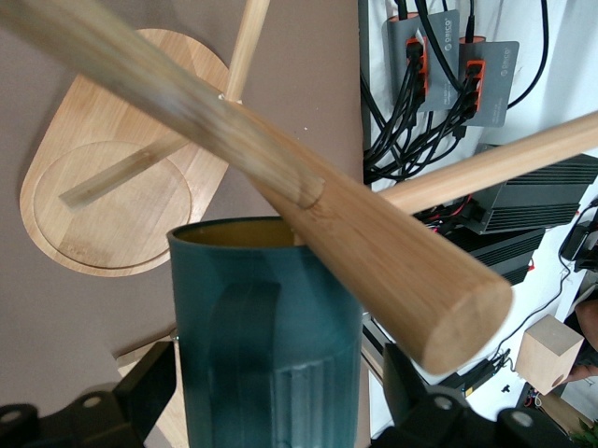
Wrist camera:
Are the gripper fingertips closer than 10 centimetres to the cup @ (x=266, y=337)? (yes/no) Yes.
